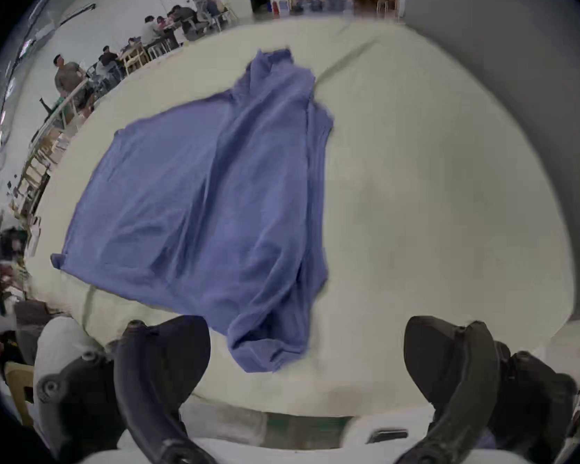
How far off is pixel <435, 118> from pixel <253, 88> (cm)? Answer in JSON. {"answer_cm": 36}
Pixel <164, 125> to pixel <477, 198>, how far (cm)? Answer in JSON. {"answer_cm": 60}
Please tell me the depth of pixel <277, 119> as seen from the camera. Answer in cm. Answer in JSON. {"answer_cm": 26}
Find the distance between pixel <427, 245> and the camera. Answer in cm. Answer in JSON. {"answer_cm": 19}
